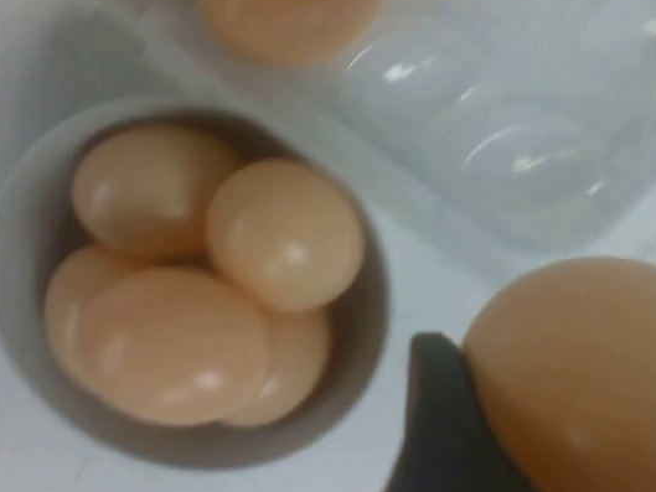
the depth at point 251,231? Roughly is fine. Don't use digits.
One hundred ninety-nine millimetres
Give the depth of point 407,42 relative to the camera. Roughly is fine. Don't use digits.
Two hundred forty millimetres
How do point 72,412 and point 600,371 compare, which is closer to the camera?
Point 600,371
Looking at this photo, what's the depth of point 561,153? Roughly is fine. Don't use digits.
Two hundred forty-three millimetres
the depth at point 218,340? Roughly is fine. Don't use digits.
Two hundred three millimetres
Tell me the distance between the camera and point 196,195. Roughly is fine. Don't use digits.
Two hundred seventeen millimetres
